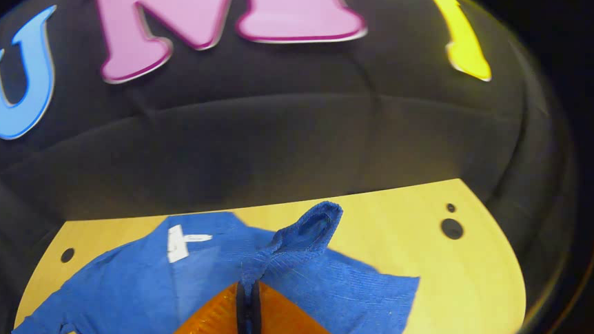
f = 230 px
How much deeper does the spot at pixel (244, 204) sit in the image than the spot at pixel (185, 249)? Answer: 4.3 inches
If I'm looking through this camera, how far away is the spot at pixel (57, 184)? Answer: 10.9 inches
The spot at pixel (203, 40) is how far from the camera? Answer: 8.5 inches
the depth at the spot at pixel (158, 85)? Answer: 9.4 inches
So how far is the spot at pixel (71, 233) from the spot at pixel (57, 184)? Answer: 7.3 inches
